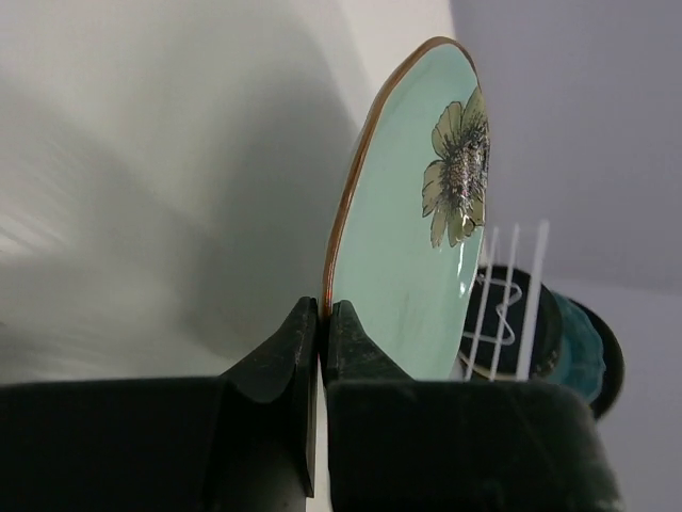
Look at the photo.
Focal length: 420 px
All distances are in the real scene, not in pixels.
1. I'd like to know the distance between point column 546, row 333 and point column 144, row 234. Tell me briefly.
It's about 51.9 cm.
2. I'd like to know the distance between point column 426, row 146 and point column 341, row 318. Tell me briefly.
It's about 11.6 cm.
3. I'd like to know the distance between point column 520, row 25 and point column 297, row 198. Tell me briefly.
It's about 40.5 cm.
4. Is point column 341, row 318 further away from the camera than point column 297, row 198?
No
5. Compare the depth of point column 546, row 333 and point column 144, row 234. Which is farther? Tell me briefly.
I think point column 546, row 333.
